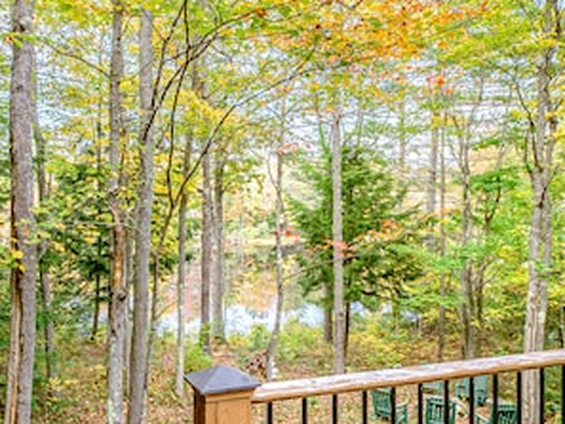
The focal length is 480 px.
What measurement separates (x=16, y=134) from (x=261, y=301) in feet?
50.3

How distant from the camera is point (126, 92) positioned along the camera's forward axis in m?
5.79

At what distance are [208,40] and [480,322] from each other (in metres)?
10.2

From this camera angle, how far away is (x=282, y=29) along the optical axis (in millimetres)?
3788

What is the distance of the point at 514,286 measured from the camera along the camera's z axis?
10.7 meters

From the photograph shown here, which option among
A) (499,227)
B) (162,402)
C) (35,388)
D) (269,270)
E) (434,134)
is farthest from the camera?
(269,270)

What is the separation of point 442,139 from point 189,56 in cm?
1015

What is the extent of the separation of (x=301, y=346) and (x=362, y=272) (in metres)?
3.11

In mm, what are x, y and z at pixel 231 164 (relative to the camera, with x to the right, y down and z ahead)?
(-1227, -1052, 10804)

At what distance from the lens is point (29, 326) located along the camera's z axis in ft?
14.0

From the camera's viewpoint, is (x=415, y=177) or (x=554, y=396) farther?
(x=415, y=177)

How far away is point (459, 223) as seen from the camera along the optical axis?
10825mm

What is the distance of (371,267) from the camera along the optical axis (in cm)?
1105

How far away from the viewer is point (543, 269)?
23.1ft

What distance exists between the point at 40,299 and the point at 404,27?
7103 millimetres

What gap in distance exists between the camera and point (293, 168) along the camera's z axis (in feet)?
42.4

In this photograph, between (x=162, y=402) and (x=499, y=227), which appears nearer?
(x=162, y=402)

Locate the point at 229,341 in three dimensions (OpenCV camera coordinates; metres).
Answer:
(-1.55, 3.59, 13.08)

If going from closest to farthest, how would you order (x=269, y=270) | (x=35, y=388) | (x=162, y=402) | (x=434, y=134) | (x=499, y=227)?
1. (x=35, y=388)
2. (x=162, y=402)
3. (x=499, y=227)
4. (x=434, y=134)
5. (x=269, y=270)

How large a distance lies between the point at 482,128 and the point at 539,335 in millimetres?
5620

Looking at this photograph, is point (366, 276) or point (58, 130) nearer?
point (58, 130)

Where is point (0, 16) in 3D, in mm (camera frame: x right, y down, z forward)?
(-4433, -3051, 7219)

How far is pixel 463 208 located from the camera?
37.7 ft
